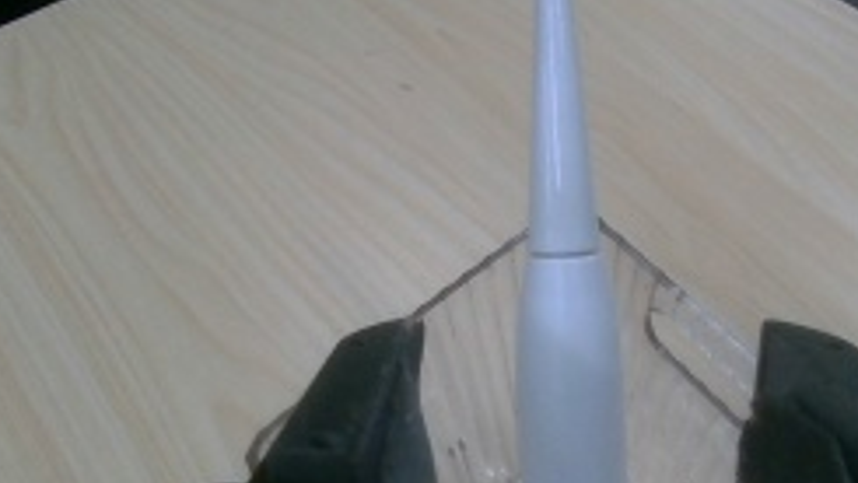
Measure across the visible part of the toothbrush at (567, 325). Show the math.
Physical size ≈ 2.0 cm
Edge pixels: (519, 327), (613, 324)
Size in the image = √((613 − 519)² + (327 − 324)²) = 94 px
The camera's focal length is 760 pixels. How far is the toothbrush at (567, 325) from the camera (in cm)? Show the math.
Depth = focal length × physical size ÷ size in the image = 760 × 2.0 ÷ 94 = 16.2 cm
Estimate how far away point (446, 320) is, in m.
0.169
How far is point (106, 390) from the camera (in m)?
0.281
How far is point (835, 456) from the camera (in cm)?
7.8
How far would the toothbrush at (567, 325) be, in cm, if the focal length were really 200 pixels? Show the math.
Depth = focal length × physical size ÷ size in the image = 200 × 2.0 ÷ 94 = 4.3 cm
